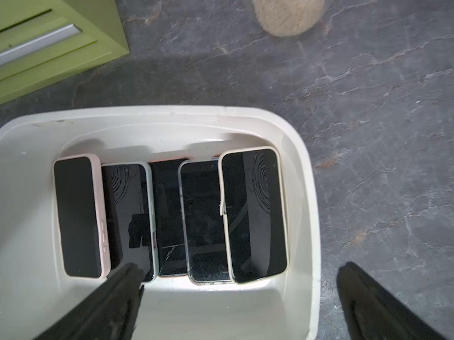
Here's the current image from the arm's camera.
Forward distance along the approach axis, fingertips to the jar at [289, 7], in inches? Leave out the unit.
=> 7.2
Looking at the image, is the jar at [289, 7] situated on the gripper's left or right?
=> right
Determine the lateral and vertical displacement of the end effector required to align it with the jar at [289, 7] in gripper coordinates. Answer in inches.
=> 1.9 right, then 4.7 up
